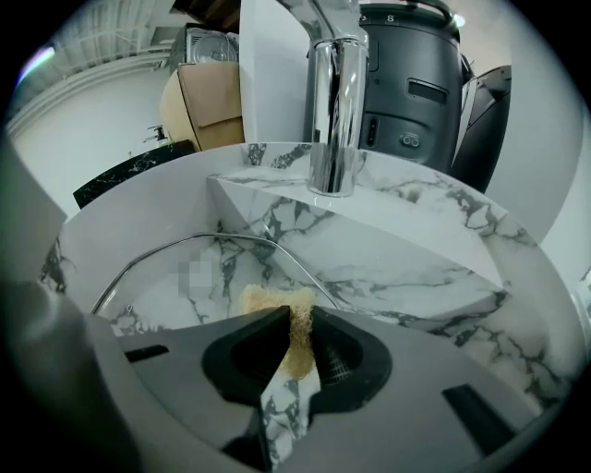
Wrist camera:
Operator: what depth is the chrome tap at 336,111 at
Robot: around 0.083 m
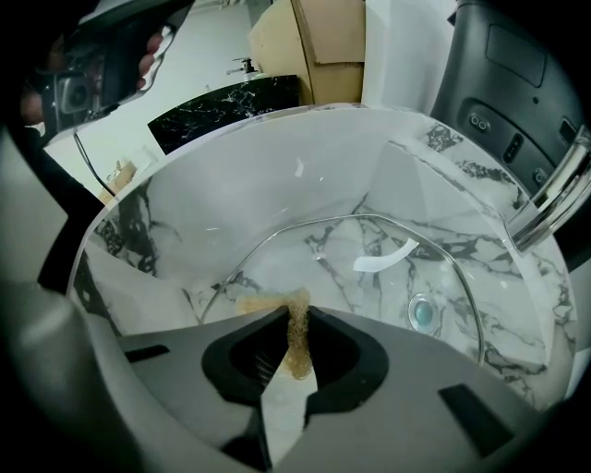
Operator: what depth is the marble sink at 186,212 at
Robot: around 0.089 m
